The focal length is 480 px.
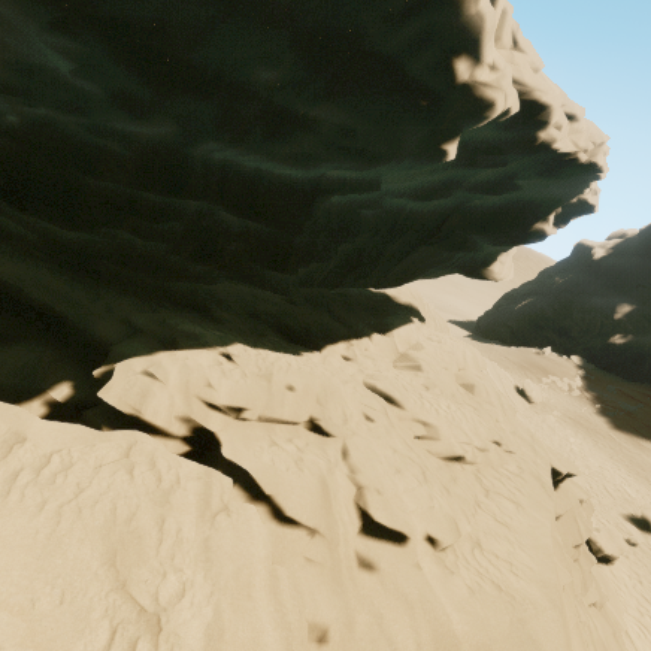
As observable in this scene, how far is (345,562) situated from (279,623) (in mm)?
3565

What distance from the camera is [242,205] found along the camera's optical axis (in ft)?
32.0

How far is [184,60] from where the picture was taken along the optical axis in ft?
19.9

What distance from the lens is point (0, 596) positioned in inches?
148

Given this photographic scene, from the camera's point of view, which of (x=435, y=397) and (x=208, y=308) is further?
(x=208, y=308)

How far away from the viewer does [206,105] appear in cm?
696

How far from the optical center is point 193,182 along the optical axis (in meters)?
8.78

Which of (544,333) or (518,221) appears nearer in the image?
(518,221)

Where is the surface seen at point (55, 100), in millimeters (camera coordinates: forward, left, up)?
(7664, 4153, 3549)

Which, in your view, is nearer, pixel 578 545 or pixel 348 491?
pixel 348 491

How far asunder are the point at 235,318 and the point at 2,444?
10.4m

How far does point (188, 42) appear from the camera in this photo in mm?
5792

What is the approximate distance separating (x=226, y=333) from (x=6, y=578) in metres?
8.53

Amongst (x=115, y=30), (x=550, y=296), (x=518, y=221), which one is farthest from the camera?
(x=550, y=296)

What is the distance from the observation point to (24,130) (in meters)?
8.89

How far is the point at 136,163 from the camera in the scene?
847 centimetres

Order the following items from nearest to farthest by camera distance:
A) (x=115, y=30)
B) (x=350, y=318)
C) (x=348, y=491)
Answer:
(x=115, y=30)
(x=348, y=491)
(x=350, y=318)

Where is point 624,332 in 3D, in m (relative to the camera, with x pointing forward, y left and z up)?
(41.28, -27.64, -0.60)

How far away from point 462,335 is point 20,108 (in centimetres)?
4782

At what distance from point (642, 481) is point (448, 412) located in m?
20.9

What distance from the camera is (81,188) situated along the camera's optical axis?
31.0 feet

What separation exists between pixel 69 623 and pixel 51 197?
820 cm

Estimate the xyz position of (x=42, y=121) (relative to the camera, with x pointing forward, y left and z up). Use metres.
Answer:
(8.46, 4.77, 3.53)
